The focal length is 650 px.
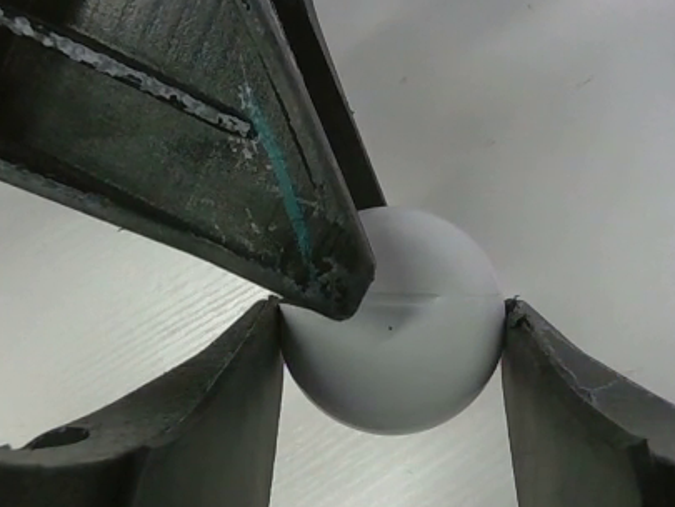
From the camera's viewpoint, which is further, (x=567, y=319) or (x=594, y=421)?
(x=567, y=319)

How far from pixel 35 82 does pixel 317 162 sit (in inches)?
1.85

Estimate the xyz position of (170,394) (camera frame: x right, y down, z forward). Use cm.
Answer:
(-2.3, 2.0, 9.3)

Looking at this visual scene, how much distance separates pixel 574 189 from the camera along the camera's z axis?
237mm

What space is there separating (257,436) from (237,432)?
0.050 feet

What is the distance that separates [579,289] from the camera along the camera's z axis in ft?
0.76

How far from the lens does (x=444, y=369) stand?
0.13 m

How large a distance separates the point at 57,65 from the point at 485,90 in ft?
0.58

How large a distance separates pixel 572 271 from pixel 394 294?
0.417ft

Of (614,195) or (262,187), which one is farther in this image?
(614,195)

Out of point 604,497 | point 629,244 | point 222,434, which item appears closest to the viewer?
point 604,497

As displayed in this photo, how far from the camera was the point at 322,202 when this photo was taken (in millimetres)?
110

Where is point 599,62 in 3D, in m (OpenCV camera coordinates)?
(0.101, -0.074, 0.241)

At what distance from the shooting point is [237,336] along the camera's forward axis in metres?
0.12

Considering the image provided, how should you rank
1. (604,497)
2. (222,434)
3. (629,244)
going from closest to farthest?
(604,497)
(222,434)
(629,244)

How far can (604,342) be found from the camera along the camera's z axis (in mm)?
227

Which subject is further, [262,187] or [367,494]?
[367,494]

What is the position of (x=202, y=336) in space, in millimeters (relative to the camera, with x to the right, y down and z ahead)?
(-53, 32, 264)

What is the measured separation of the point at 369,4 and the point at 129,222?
0.19 meters

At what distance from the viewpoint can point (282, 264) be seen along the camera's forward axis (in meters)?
0.11

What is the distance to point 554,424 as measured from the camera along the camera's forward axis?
3.87 inches

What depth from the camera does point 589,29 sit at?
24.3cm

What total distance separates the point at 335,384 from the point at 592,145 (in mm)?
157
